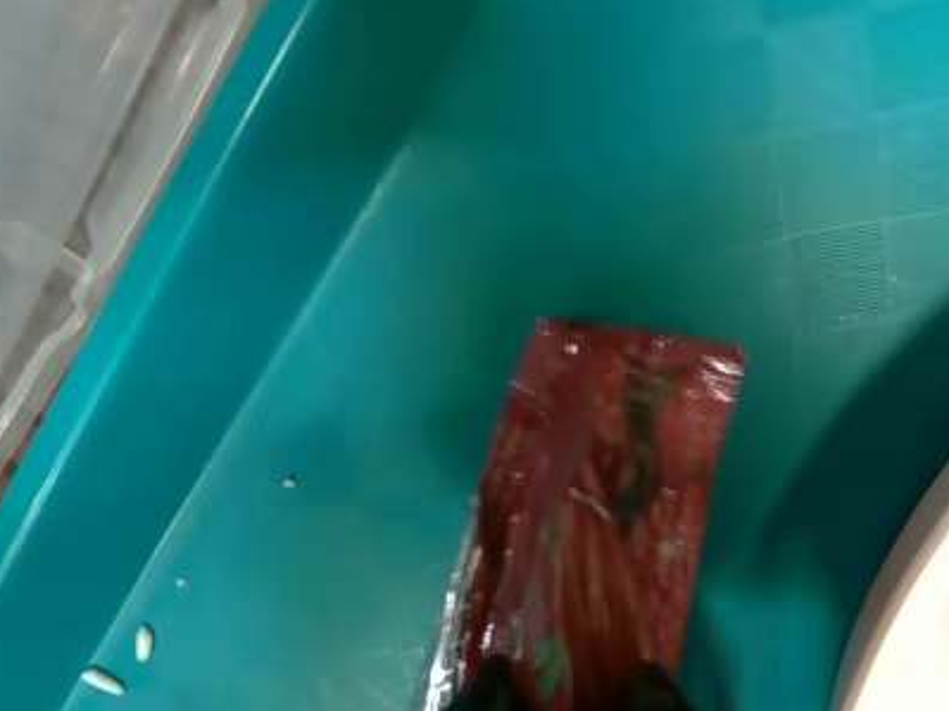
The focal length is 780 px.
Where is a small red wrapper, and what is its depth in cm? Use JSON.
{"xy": [624, 395], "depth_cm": 9.7}
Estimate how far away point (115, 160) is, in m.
0.092
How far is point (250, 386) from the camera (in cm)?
10.6
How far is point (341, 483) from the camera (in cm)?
11.0
